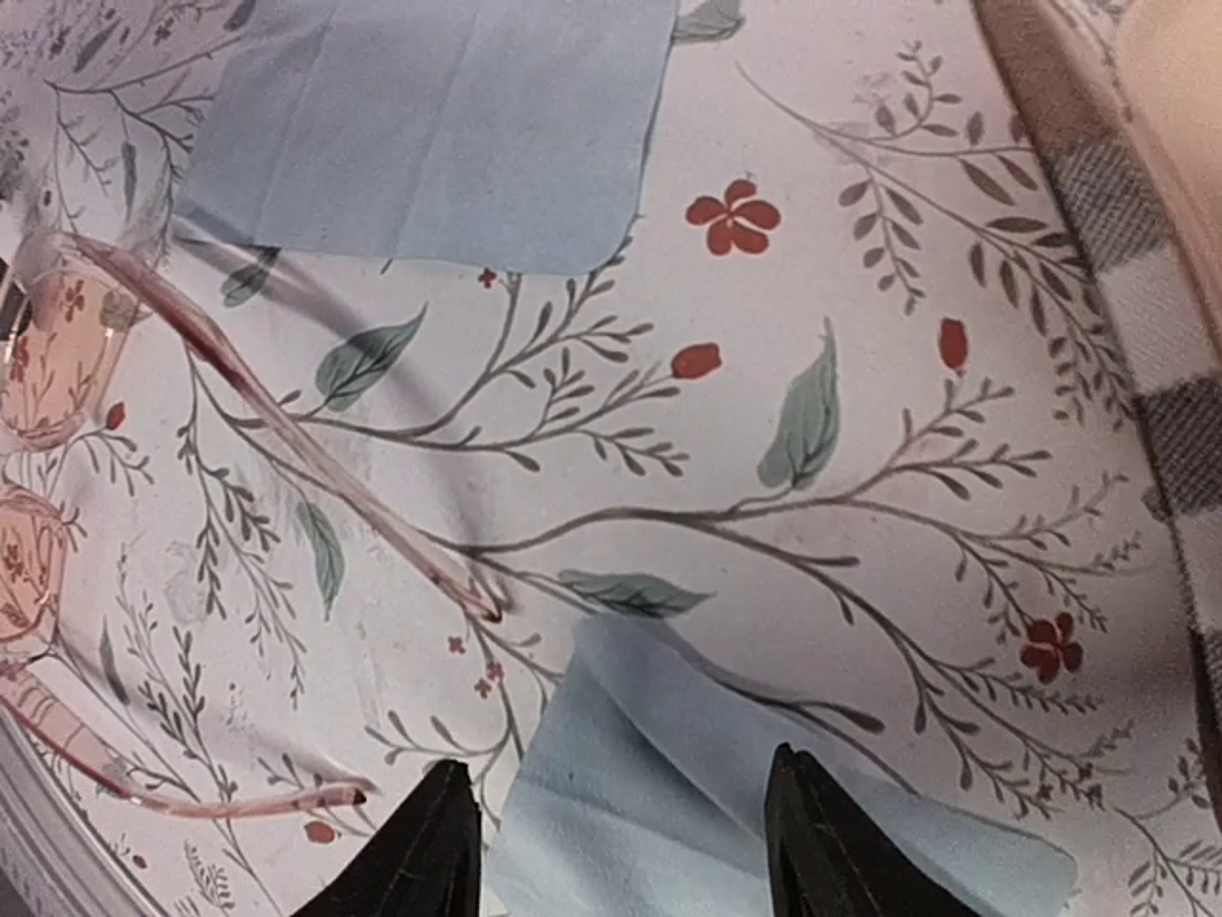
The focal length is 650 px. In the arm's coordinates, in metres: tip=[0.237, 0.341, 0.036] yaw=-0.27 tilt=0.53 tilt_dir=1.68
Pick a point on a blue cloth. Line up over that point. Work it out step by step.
Blue cloth: pixel (468, 132)
Where the gripper would land: (652, 729)
Offset right in the image ≈ -0.036 m
Offset up in the image ≈ 0.127 m
Image right, in the arm's axes = (cos(yaw), sin(yaw)) = (cos(-0.27), sin(-0.27)) = (0.964, -0.267)
Image up, in the arm's axes = (-sin(yaw), cos(yaw)) = (0.267, 0.964)
Move = offset right * image right + offset up * image up = -0.036 * (0.964, -0.267) + 0.127 * (0.267, 0.964) = (-0.001, 0.132) m
Goal = tip + move = (0.237, 0.341) + (-0.001, 0.132) = (0.236, 0.473) m
Distance to move = sqrt((-0.001)^2 + 0.132^2) = 0.132 m
Already lined up (within 0.02 m)? 0.132 >= 0.02, so no
